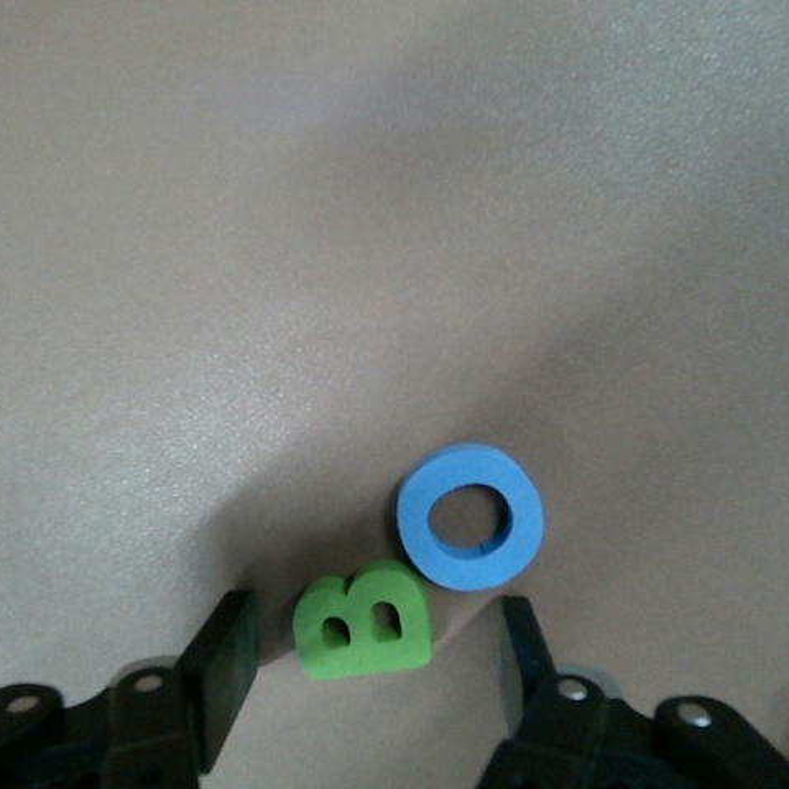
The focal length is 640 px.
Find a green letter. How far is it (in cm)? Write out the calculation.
Pixel: (341, 636)
Endpoints: (293, 629), (428, 610)
Apparent span = √((428 - 293)² + (629 - 610)²) = 136 px
True span ≈ 3.2 cm
Distance from the camera = focal length · true span / apparent span = 640 · 3.2 / 136 = 15.1 cm
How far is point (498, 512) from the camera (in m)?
0.149
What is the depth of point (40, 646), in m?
0.157
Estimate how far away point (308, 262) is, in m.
0.142
